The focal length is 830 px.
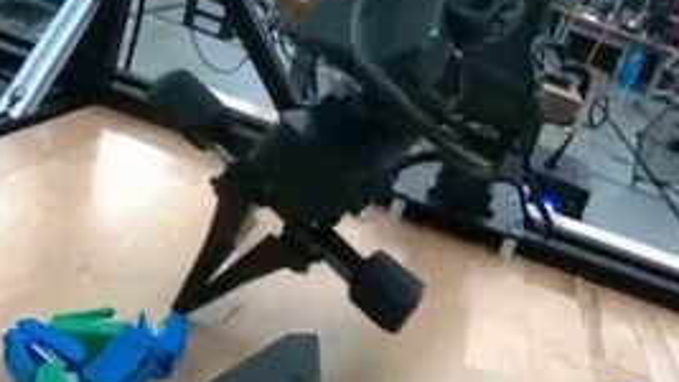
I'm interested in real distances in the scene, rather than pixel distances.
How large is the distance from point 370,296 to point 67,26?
42.0cm

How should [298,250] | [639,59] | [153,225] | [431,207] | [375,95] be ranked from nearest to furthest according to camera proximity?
1. [375,95]
2. [298,250]
3. [153,225]
4. [431,207]
5. [639,59]

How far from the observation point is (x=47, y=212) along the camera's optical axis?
0.56 m

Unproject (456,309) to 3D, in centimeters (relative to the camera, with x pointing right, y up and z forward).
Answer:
(8.7, -8.7, 60.1)

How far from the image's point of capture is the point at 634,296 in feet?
2.45

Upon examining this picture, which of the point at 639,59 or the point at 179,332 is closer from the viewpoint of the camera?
the point at 179,332

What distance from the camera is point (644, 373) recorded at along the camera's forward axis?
0.59 meters

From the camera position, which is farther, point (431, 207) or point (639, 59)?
point (639, 59)

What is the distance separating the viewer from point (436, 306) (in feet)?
1.95

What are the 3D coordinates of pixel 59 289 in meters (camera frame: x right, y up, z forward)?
(-0.152, -0.054, 0.473)

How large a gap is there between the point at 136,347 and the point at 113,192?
0.24 meters

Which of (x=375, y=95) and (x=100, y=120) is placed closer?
(x=375, y=95)

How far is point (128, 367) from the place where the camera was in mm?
392

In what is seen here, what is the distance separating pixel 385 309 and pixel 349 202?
7.1 centimetres

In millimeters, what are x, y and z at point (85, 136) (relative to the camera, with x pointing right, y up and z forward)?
(-207, 44, 716)

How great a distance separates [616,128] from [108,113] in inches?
146.27

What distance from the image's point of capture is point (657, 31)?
436.1 centimetres

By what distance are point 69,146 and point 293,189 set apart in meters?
0.32

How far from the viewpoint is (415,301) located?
0.46 meters

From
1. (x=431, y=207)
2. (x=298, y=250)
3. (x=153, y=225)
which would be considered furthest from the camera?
(x=431, y=207)

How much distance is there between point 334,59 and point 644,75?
426.1 centimetres

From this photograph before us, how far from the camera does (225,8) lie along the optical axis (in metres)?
0.76

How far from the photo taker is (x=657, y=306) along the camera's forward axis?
0.74m
